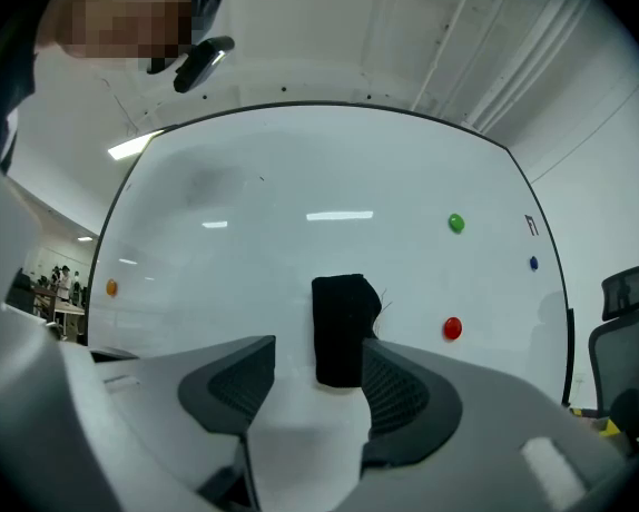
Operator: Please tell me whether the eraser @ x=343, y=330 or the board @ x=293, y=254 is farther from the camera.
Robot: board
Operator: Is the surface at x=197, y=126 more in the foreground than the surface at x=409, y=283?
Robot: Nope
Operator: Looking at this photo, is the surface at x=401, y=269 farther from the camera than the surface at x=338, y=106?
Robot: Nope
